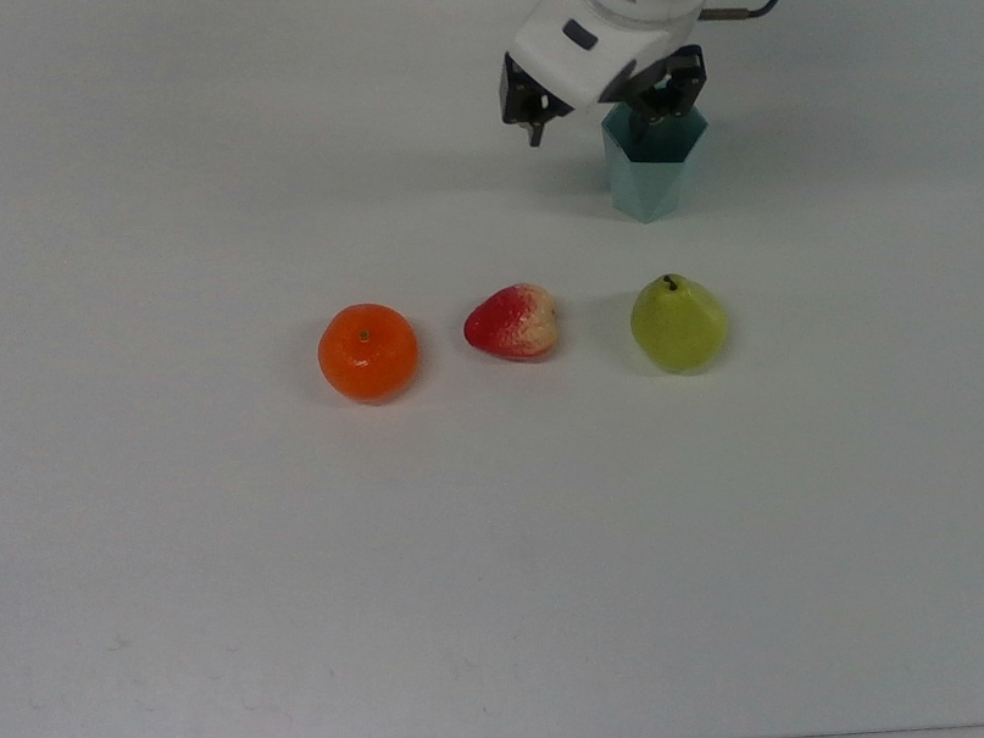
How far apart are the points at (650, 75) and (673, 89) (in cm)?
10.5
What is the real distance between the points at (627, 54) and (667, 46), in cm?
4.1
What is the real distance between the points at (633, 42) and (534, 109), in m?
0.17
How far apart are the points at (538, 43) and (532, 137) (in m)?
0.20
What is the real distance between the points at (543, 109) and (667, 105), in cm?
9.5
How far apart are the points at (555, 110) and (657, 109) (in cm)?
8.4
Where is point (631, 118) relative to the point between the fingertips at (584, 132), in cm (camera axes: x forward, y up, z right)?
0.1, 1.1, 3.6
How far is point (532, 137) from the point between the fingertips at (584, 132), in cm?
4.5
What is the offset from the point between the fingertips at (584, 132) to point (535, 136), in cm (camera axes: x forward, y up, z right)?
-2.7, -0.7, -3.7
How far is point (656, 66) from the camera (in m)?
0.70
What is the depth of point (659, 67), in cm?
70.6
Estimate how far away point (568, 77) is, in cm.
63.5
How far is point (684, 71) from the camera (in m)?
0.77
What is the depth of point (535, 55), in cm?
63.7
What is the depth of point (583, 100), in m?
0.64
